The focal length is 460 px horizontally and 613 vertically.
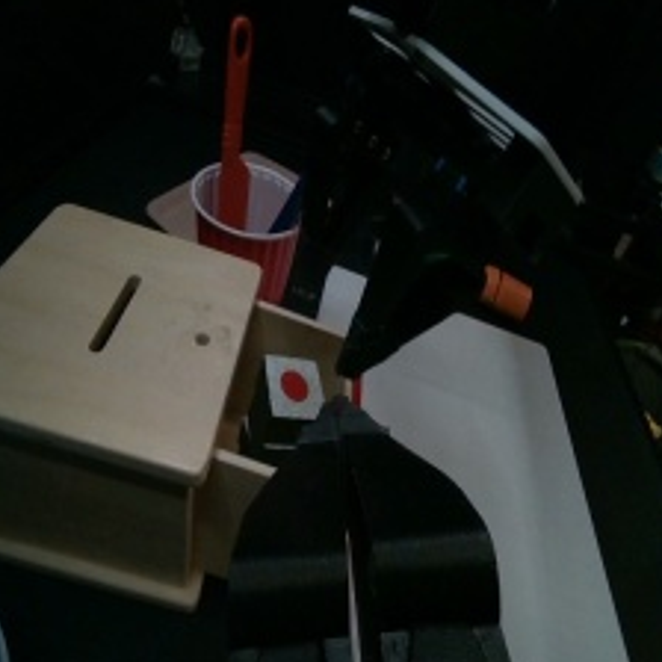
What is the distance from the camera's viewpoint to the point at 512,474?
388mm

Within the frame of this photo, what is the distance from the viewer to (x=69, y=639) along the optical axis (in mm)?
235

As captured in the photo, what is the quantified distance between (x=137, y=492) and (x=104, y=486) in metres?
0.017

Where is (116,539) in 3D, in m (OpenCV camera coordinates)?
(-0.116, 0.084, 0.240)

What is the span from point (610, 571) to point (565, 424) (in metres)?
0.117

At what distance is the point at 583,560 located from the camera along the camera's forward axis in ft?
1.152

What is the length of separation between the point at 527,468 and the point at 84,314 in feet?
1.164

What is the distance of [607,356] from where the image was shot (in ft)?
1.767

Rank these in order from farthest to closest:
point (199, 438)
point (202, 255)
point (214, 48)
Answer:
1. point (214, 48)
2. point (202, 255)
3. point (199, 438)

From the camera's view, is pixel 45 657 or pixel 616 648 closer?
pixel 45 657

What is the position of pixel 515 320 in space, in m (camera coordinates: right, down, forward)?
(0.220, -0.009, 0.545)

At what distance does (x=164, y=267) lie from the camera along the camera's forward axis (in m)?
0.286

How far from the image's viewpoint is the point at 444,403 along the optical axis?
0.420m

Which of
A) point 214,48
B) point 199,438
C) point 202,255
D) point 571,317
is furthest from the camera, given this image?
point 214,48

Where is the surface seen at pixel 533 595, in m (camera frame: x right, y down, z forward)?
(0.145, 0.143, 0.321)

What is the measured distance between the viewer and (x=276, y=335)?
31.4 cm

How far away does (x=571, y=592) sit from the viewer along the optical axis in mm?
331

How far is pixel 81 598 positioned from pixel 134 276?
0.467ft

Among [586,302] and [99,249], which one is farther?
[586,302]

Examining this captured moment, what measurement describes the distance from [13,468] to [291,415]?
141mm

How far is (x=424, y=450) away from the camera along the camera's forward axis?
380 millimetres

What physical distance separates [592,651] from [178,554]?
0.918ft

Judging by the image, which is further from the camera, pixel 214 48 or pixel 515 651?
pixel 214 48
